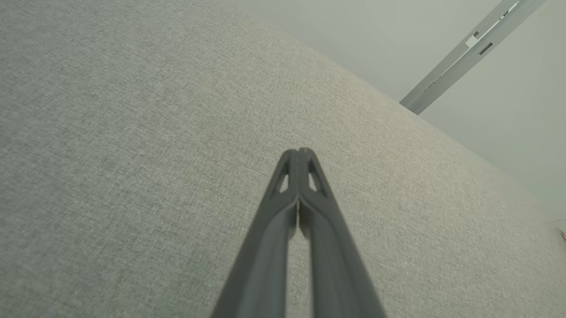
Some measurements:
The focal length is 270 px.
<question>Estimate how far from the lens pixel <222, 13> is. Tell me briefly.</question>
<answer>Along the camera's viewing axis, pixel <222, 13> is 33.2 centimetres out.</answer>
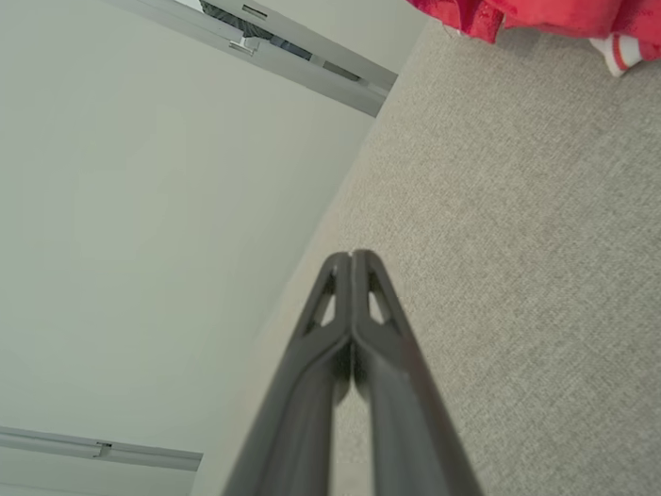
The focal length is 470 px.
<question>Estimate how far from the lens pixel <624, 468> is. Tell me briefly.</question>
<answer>Along the camera's viewing axis, pixel <624, 468> is 14.4 centimetres out.</answer>
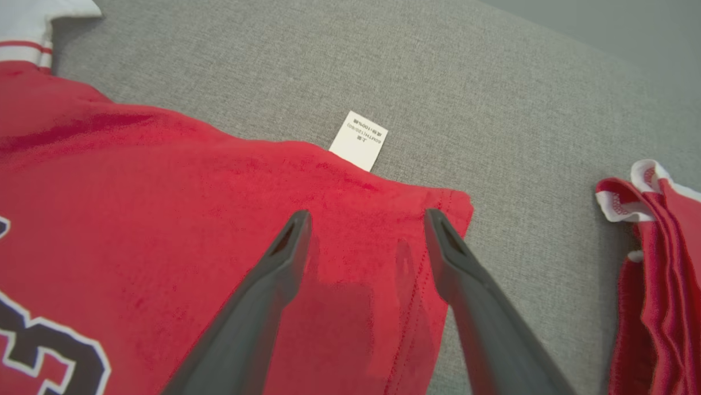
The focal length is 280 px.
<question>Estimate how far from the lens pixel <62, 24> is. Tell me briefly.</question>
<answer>Along the camera's viewing axis, pixel <62, 24> is 17.4 centimetres out.</answer>
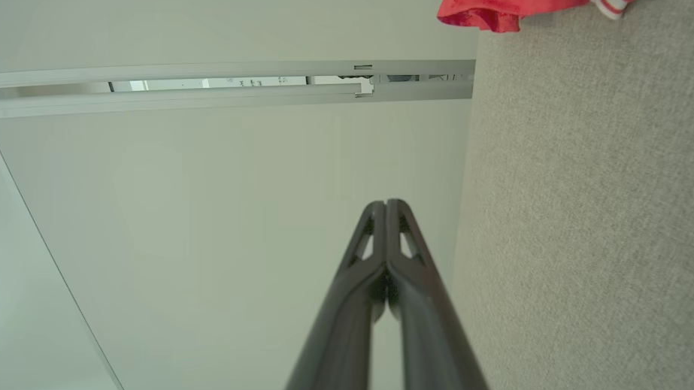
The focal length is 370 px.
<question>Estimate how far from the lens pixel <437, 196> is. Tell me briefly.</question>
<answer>Along the camera's viewing axis, pixel <437, 196> is 83.9 centimetres out.</answer>
